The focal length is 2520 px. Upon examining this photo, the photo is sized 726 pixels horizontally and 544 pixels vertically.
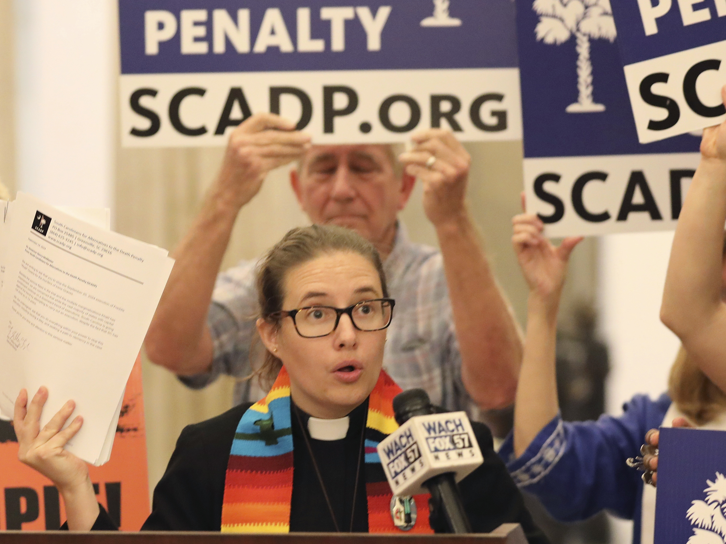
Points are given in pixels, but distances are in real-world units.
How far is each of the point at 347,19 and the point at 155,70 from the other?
0.44 m

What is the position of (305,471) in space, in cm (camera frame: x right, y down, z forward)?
(-8, 29, 373)

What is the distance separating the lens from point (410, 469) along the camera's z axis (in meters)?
2.66

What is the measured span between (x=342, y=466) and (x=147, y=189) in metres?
5.80

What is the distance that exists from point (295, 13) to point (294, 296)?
1.85m

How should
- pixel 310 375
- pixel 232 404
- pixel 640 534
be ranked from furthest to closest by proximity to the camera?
pixel 232 404 > pixel 640 534 > pixel 310 375

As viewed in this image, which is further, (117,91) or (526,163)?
(117,91)

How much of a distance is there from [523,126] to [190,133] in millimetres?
738

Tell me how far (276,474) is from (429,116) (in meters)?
1.97

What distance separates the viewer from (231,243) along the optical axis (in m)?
9.49

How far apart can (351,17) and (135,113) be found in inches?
20.7

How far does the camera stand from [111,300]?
341 cm

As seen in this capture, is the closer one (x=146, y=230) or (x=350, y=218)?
(x=350, y=218)

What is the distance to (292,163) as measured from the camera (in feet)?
23.3

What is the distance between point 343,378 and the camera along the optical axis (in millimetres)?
3687

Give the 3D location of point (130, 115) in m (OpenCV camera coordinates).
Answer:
(-0.51, -0.34, 5.47)

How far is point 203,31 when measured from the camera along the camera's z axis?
553cm

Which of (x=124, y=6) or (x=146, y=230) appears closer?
(x=124, y=6)

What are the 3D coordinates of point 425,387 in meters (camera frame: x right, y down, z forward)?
(0.14, 0.26, 5.67)

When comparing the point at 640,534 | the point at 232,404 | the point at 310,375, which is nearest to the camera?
the point at 310,375

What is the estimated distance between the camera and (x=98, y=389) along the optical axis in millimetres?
3535

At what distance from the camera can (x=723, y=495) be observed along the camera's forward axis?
3.13 meters

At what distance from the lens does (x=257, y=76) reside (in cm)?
556
